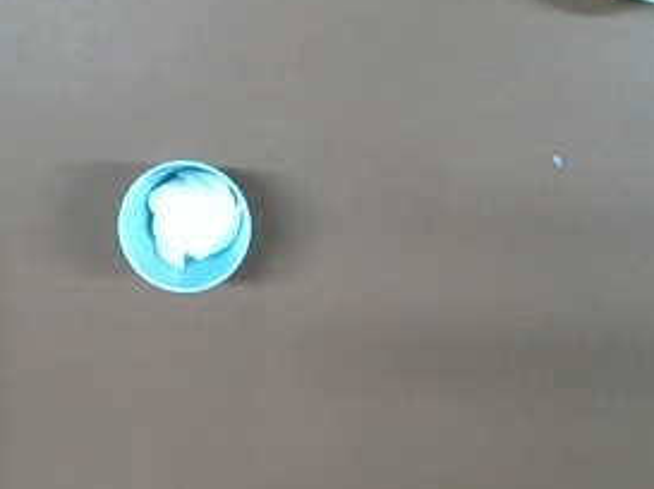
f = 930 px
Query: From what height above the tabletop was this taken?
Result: 610 millimetres
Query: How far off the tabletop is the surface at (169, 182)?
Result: 26 millimetres
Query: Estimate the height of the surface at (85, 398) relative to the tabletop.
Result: 0 millimetres
